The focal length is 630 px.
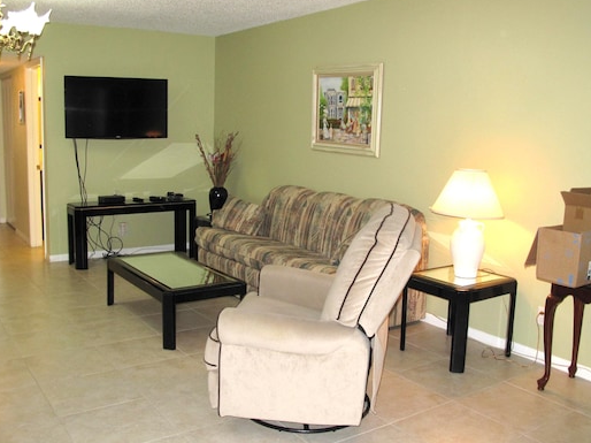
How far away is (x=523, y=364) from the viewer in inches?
154

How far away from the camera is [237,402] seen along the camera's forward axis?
115 inches

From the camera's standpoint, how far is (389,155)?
4831 millimetres

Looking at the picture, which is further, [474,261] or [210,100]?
[210,100]

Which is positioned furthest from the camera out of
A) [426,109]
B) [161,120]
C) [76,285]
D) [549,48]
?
[161,120]

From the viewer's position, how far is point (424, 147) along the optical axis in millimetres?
4517

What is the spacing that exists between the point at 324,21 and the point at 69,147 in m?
2.93

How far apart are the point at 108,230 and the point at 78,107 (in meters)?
1.35

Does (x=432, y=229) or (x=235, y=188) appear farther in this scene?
(x=235, y=188)

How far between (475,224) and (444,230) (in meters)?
0.56

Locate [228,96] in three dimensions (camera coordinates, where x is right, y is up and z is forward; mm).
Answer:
(-737, 1375, 6873)

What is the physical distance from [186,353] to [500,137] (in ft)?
7.96

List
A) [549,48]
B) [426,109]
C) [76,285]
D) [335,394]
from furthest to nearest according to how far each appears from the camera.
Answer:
[76,285], [426,109], [549,48], [335,394]

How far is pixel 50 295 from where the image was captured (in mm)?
5241

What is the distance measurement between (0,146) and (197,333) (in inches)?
222

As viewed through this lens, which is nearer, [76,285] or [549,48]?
[549,48]

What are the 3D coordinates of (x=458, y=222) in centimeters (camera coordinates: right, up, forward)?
(113, -1, 436)

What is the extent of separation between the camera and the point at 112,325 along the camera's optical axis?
178 inches

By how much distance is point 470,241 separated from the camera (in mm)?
3822

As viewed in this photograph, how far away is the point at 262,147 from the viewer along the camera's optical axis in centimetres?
639

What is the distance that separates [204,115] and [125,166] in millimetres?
1055

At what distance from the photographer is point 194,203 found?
673 cm

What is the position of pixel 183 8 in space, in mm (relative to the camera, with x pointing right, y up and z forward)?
(-954, 1810, 5317)
